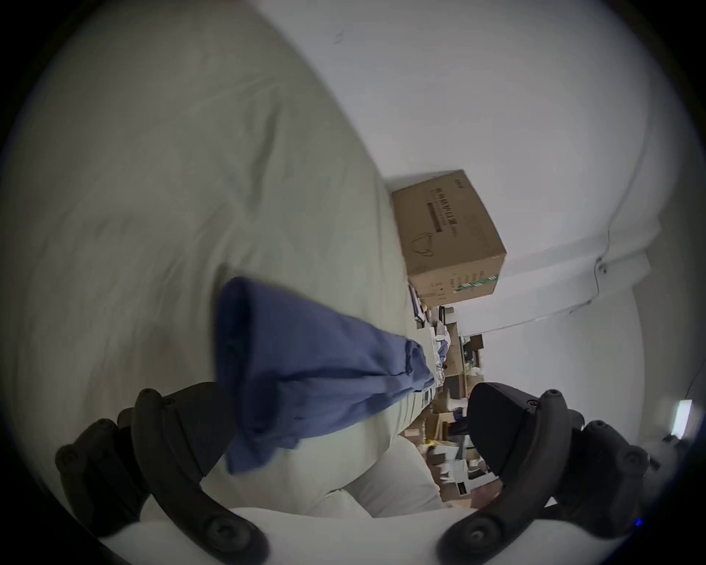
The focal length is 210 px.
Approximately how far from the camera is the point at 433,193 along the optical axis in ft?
3.540

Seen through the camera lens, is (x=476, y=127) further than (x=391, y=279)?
Yes

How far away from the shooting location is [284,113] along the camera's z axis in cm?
26.6

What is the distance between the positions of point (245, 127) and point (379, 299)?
418mm

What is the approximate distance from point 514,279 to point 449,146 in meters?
2.433

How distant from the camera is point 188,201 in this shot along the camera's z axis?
121 mm

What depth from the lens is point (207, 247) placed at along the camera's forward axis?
0.134 m

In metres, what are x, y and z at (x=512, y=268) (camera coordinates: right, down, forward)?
(2.026, -0.187, 2.155)

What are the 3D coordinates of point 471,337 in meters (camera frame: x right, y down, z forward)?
(1.831, 0.832, 2.842)

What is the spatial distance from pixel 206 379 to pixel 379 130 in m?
1.144

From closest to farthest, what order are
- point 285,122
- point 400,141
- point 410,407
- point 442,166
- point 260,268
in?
point 260,268, point 285,122, point 410,407, point 400,141, point 442,166

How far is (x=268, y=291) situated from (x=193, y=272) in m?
0.069

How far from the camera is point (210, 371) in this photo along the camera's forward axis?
0.381ft

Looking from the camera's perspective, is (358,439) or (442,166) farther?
(442,166)

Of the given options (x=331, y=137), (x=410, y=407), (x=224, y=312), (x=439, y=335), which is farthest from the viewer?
(x=439, y=335)

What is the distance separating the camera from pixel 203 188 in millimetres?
134

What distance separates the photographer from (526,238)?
5.328ft

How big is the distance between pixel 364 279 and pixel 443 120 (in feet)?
3.225

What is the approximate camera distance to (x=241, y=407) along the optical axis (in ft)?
0.410

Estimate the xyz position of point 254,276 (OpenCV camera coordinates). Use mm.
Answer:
(-89, -6, 174)

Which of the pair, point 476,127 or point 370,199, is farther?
point 476,127

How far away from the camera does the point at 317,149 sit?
1.167ft

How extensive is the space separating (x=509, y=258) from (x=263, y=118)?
259.9 cm
